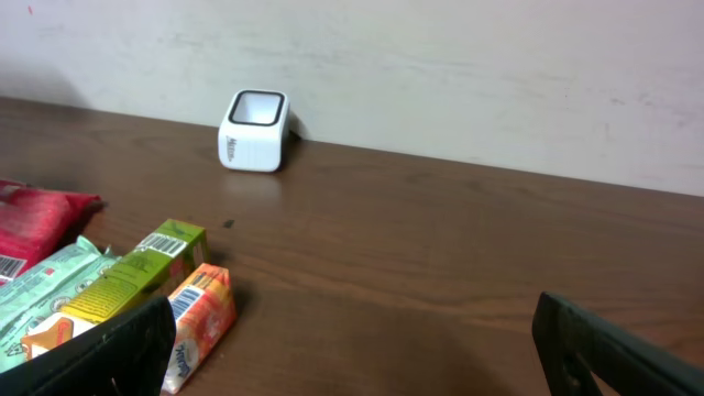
Relative to my fingertips, how far to the side is the orange carton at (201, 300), in inches?
Taken left-right from the claw, the orange carton is located 3.9 in to the left.

Please say whether the white scanner lies to the right of the robot's hand. Yes or no?
No.

